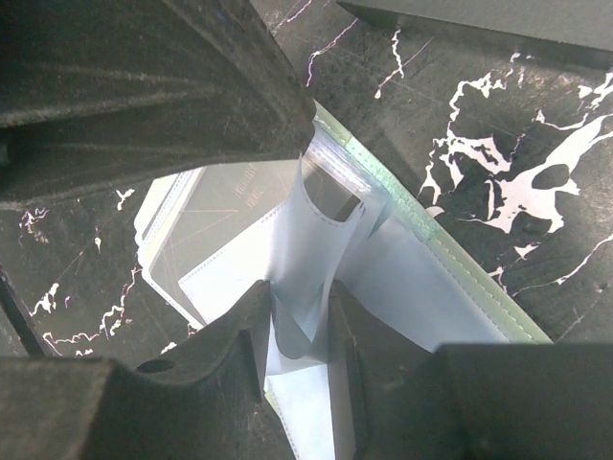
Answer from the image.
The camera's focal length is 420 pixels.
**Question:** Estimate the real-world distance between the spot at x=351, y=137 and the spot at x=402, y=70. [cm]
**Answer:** 2.7 cm

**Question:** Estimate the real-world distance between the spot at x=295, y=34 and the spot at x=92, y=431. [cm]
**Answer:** 14.2 cm

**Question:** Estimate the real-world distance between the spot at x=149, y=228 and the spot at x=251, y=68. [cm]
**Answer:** 10.7 cm

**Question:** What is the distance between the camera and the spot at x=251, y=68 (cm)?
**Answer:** 8.5 cm

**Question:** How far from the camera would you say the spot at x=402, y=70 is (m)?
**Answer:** 0.132 m

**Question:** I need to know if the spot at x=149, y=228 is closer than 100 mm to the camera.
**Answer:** no

